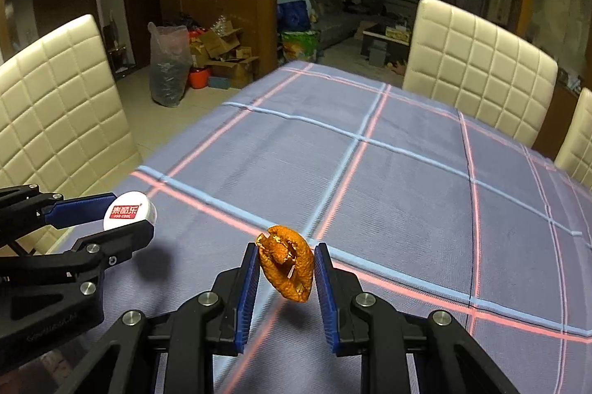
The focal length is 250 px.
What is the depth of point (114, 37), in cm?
250.2
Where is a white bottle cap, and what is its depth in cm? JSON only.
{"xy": [131, 207], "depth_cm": 14.2}
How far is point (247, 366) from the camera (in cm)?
12.9
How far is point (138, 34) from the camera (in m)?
2.50
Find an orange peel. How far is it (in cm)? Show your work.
Location: (286, 255)
Edges: (265, 276), (311, 251)
Size in pixels = √((311 − 265)² + (276 − 251)²) = 52 px
Physical size ≈ 2.3 cm
Distance from the camera = focal length × physical size / size in pixels = 250 × 2.3 / 52 = 11.1 cm
